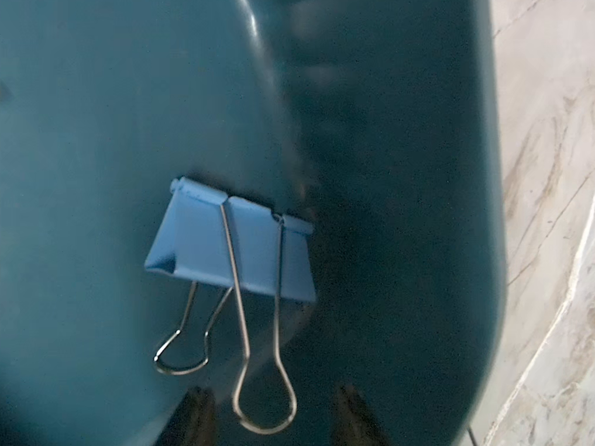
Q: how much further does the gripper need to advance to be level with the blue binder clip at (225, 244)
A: The blue binder clip at (225, 244): 3.3 cm.
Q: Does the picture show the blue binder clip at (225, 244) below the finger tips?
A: No.
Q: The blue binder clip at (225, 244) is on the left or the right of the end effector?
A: Left for the blue binder clip at (225, 244).
